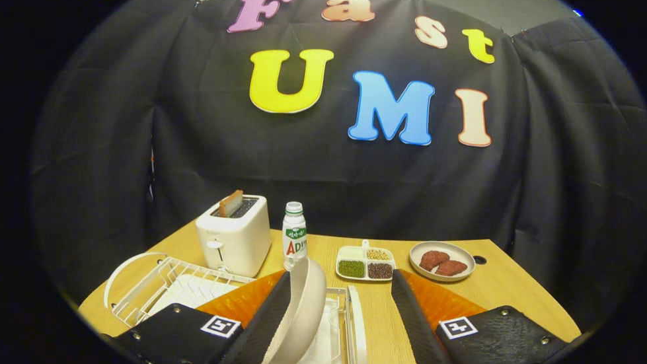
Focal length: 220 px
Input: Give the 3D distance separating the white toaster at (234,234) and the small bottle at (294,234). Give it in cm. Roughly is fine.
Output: around 12 centimetres
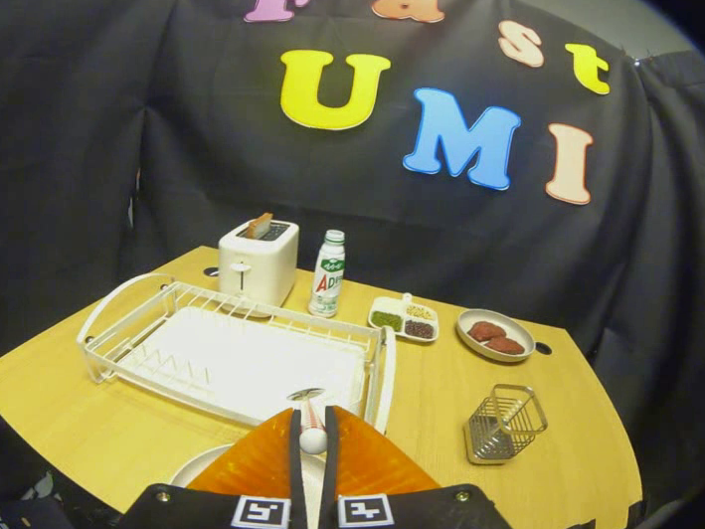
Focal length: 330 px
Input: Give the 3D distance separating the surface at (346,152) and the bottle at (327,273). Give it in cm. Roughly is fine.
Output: around 50 centimetres
